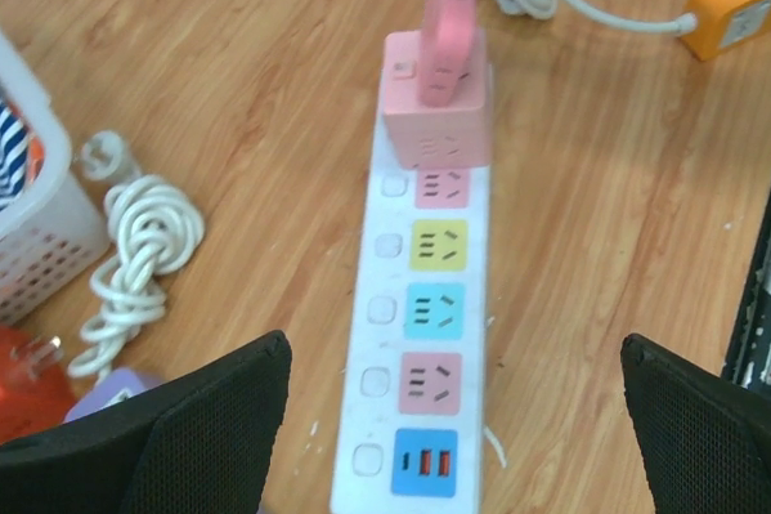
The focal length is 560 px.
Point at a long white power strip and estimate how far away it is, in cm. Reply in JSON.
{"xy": [409, 463], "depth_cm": 29.3}
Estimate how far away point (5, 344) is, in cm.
32.8
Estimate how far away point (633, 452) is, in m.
0.31
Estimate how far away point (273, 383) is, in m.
0.14
